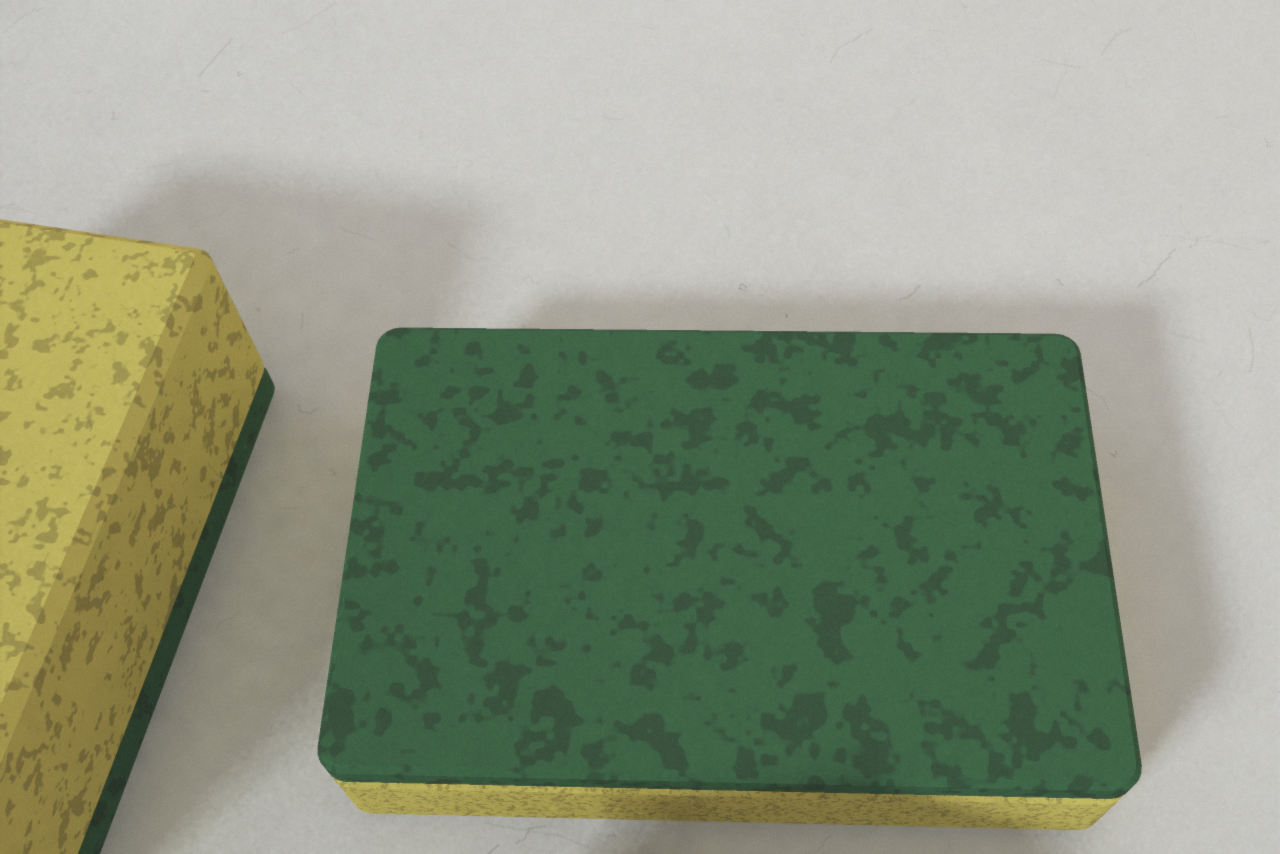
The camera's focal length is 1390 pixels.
I need to know: is the sponge @ (730,582) over 12 inches from the camera? Yes or no?
=> No
Say the depth of point (759,732).
=> Approx. 7.3 inches
Can you tell how far point (395,530) is from the camera?
=> Approx. 7.9 inches
Please verify whether the lens is less than 10 inches from point (1126,627). Yes or no?
=> Yes
Tell me the distance from the camera to point (103,418).
=> Approx. 7.6 inches
